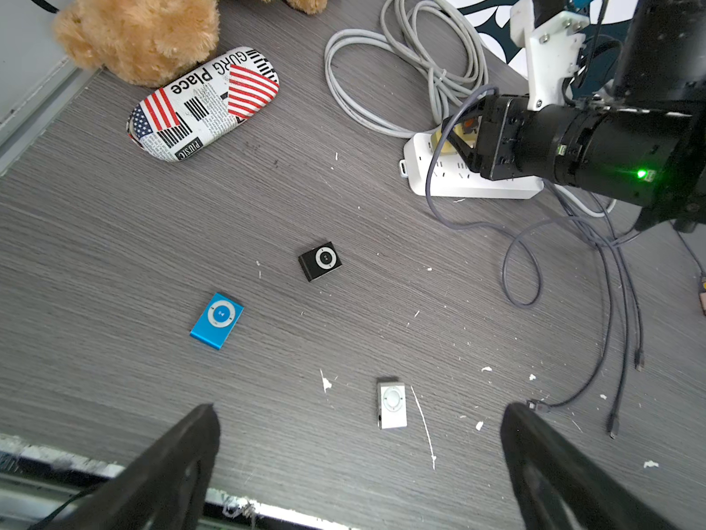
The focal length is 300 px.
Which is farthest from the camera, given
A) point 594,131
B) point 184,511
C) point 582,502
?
point 594,131

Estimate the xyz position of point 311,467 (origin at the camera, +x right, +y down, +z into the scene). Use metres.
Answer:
(-0.038, 0.172, 0.275)

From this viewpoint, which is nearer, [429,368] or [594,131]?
[594,131]

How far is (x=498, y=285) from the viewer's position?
41.0 centimetres

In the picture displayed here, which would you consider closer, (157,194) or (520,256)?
(157,194)

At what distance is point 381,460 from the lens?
0.979 ft

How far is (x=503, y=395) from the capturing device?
369 mm

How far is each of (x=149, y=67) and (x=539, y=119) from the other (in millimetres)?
340

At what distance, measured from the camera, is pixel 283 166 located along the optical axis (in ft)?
1.095

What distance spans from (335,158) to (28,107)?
29.3 cm

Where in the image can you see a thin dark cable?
(519, 274)

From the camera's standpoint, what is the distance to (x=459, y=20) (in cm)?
50.6

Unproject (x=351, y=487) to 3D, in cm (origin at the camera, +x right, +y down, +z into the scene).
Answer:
(-0.1, 19.4, 28.3)

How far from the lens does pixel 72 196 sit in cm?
25.5

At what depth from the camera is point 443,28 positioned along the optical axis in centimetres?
50.5

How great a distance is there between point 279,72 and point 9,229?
0.969 feet

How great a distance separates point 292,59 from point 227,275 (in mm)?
271

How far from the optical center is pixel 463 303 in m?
0.381
